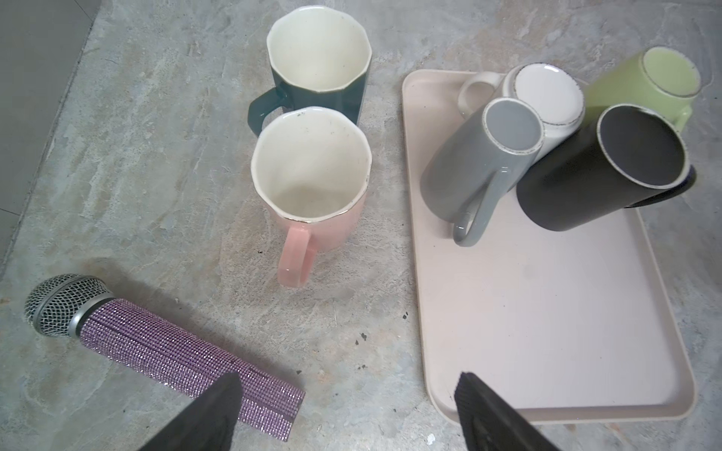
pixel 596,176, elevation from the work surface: 3.4 inches
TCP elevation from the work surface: 6.3 inches
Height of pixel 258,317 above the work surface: 0.0 inches
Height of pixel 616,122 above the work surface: 3.9 inches
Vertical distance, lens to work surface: 10.4 inches
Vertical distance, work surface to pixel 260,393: 1.4 inches
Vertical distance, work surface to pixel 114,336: 1.7 inches
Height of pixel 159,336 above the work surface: 1.5 inches
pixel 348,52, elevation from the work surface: 3.9 inches
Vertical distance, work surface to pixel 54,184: 0.0 inches
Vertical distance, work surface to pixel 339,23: 4.4 inches
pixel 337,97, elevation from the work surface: 4.3 inches
